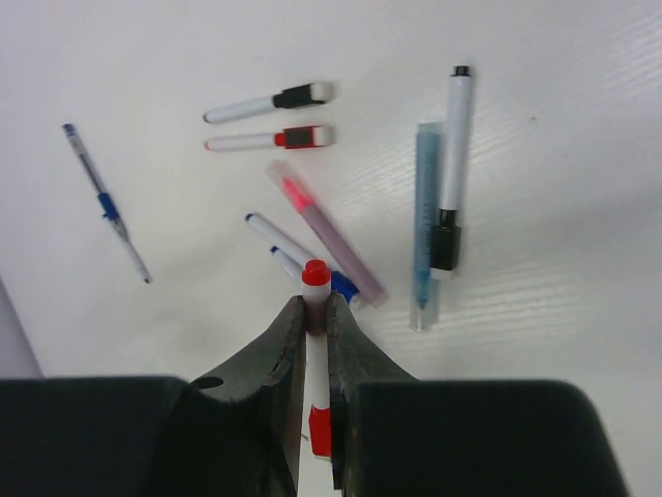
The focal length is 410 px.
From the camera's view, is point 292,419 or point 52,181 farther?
point 52,181

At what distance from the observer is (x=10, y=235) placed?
1.956ft

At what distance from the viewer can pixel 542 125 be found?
0.619 feet

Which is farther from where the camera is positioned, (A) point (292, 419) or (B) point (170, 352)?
(B) point (170, 352)

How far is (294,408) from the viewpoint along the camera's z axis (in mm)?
80

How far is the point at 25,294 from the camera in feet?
2.051

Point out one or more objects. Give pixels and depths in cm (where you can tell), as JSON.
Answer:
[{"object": "teal pen", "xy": [422, 223], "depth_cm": 22.6}, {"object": "black-capped pen", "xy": [451, 166], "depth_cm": 21.1}, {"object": "white pen", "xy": [317, 357]}, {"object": "thin blue pen", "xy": [103, 202], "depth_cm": 41.3}]

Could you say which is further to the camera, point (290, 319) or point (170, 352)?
point (170, 352)

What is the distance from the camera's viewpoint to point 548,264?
0.202 m

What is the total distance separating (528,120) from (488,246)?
6.5 cm

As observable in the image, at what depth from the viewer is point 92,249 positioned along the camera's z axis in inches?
18.27

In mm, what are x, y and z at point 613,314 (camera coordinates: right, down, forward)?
(133, 30, 192)

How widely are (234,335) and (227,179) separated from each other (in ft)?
0.449

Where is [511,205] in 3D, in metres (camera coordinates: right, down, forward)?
(0.090, -0.023, 0.205)

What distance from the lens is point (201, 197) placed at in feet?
1.100

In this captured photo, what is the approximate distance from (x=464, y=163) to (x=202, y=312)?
269 millimetres

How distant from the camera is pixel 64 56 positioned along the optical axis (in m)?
0.398

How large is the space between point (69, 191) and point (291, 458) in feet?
1.632
